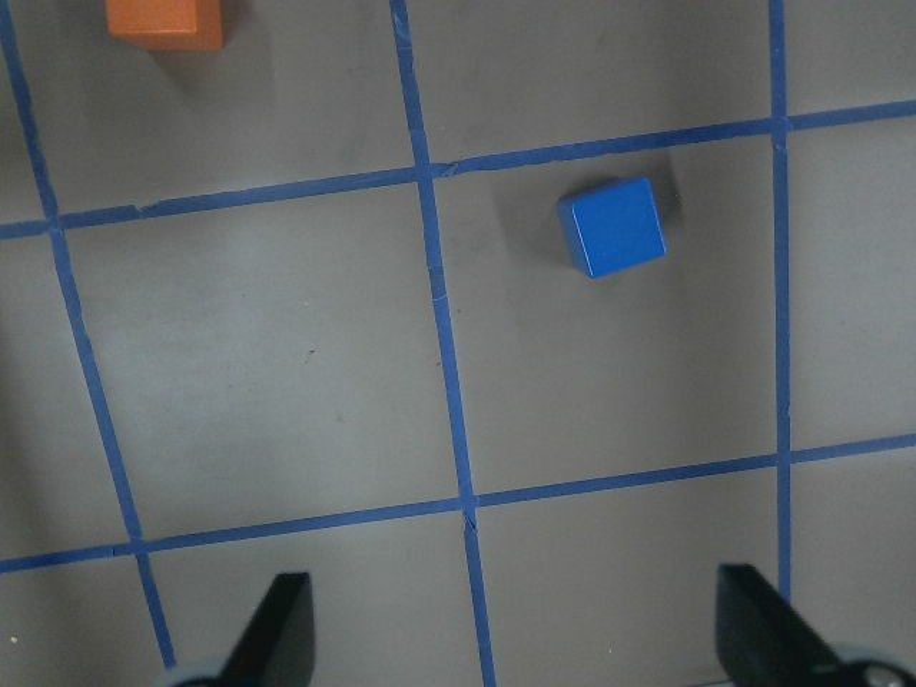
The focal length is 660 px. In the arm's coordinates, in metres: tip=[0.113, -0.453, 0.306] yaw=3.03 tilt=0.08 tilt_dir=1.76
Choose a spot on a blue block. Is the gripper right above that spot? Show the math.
Blue block: pixel (611, 225)
Where the gripper would land: (468, 350)
Error right in the image ≈ 0.087 m
Error up in the image ≈ 0.085 m
Image right, in the arm's axes = (cos(yaw), sin(yaw)) = (cos(3.03), sin(3.03)) = (-0.994, 0.111)
Image up, in the arm's axes = (-sin(yaw), cos(yaw)) = (-0.111, -0.994)
Move = error right * image right + error up * image up = 0.087 * (-0.994, 0.111) + 0.085 * (-0.111, -0.994) = (-0.096, -0.075) m
Goal = tip + move = (0.113, -0.453) + (-0.096, -0.075) = (0.017, -0.528) m
Length of the move = sqrt((-0.096)^2 + (-0.075)^2) = 0.122 m
Lined up (within 0.02 m)? 0.122 >= 0.02, so no
